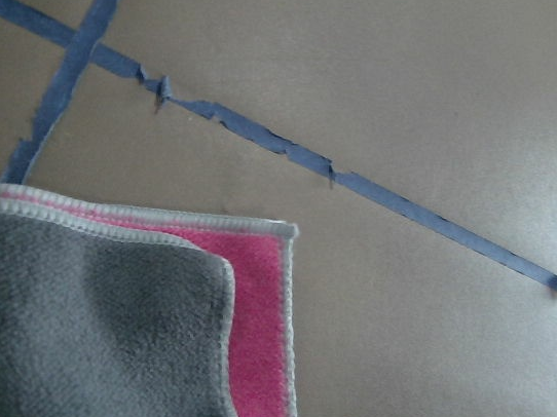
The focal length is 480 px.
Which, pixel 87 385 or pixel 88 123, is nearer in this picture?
pixel 87 385

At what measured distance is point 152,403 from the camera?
0.540 ft

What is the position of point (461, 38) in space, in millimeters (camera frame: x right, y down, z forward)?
(122, -113, 321)

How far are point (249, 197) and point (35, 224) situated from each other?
92 mm

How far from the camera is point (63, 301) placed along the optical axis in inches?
6.23

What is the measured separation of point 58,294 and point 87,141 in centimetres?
6.6

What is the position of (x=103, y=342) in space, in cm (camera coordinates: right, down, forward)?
(-6.0, 4.6, 16.3)

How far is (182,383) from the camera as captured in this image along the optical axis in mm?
172

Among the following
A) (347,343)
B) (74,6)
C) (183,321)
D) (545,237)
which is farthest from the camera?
(545,237)

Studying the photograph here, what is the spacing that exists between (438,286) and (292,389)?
0.344 feet

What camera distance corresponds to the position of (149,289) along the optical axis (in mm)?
176

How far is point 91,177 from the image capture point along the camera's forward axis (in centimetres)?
19.1

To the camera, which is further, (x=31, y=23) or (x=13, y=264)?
(x=31, y=23)

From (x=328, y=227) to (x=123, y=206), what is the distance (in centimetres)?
9.9

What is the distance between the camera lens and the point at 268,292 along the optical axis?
21.2 centimetres

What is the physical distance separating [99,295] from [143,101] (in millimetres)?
87

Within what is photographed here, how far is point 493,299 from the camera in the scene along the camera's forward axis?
0.280 metres

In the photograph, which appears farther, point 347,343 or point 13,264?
point 347,343

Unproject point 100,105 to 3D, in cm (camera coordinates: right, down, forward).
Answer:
(-7.4, -4.3, 19.9)

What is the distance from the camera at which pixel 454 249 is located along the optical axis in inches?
10.80

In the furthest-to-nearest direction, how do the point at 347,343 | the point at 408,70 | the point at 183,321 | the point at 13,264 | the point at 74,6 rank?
the point at 408,70 > the point at 347,343 > the point at 74,6 > the point at 183,321 > the point at 13,264

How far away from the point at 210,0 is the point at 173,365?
0.562 feet

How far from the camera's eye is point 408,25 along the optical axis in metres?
0.300
